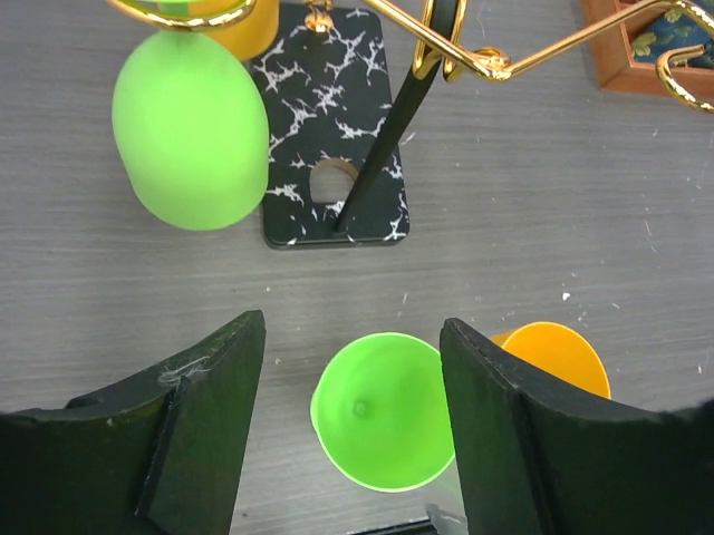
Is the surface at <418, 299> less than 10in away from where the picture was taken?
nope
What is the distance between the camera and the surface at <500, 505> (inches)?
3.4in
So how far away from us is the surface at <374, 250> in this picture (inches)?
17.1in
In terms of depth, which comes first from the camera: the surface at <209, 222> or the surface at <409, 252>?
the surface at <209, 222>
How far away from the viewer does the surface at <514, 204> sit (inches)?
19.1in
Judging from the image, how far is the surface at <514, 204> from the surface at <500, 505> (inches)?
17.3in
